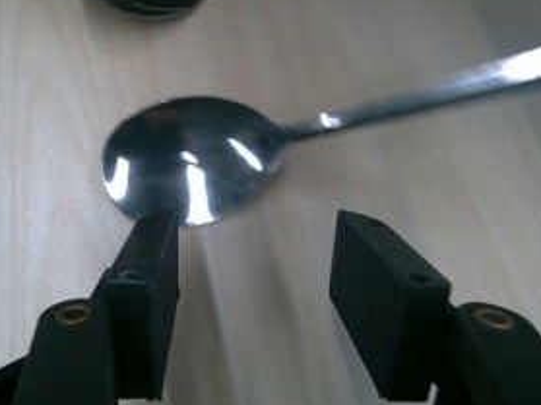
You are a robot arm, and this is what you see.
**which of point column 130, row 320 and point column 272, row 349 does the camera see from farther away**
point column 272, row 349

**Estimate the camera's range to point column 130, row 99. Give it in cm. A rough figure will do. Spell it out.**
thirteen centimetres

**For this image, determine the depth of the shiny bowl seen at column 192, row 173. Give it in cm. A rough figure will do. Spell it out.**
eleven centimetres

